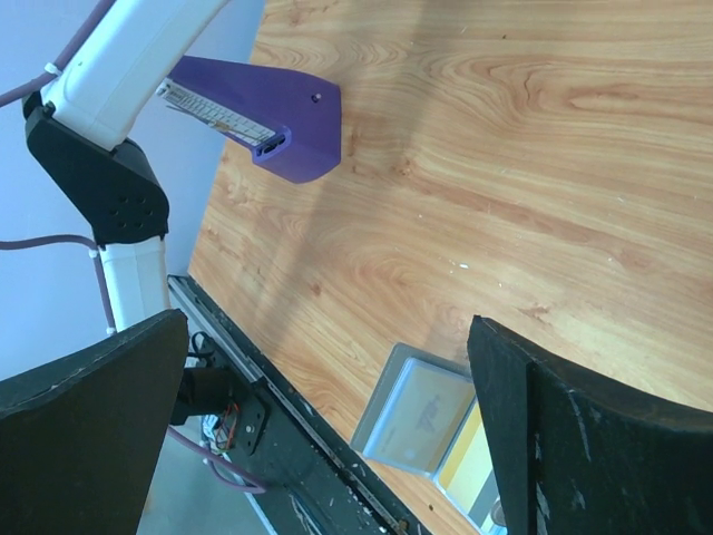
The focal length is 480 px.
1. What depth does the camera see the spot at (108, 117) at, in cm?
35.2 cm
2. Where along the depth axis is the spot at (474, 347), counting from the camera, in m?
0.142 m
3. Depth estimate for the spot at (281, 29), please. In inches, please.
27.1 in
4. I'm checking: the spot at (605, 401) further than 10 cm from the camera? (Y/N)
N
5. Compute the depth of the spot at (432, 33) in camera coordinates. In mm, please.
466 mm
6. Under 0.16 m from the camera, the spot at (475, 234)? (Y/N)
N
